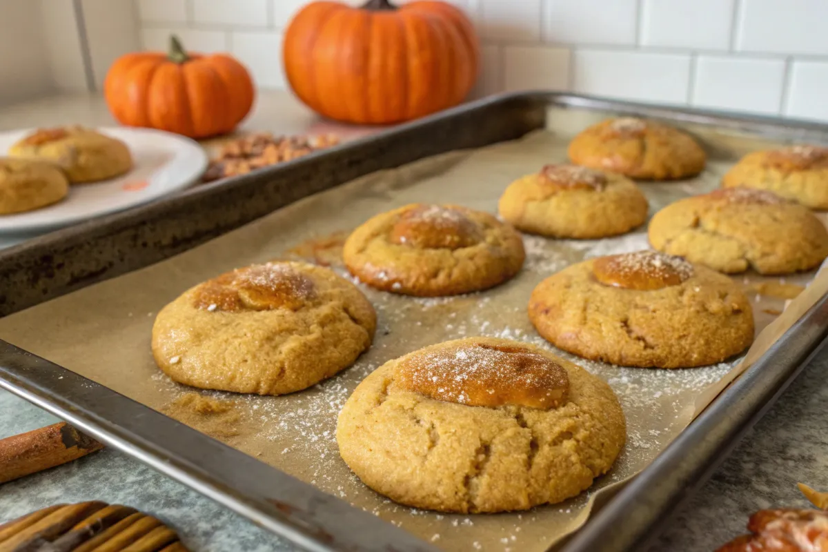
Question: what depth is the small orange pumpkin at (179, 91) at
Give it in meters. Tell me briefly.
Answer: That's 0.632m.

Question: Let me check the distance from the baked cookie at (480, 427) to the small orange pumpkin at (179, 91). Give it in meters. Tell me briefly.
Answer: Estimated: 0.329m.

Question: In terms of depth, which comes first from the camera: the baked cookie at (480, 427) or the spot at pixel (81, 305)? Tell me briefly.
Answer: I'd say the baked cookie at (480, 427).

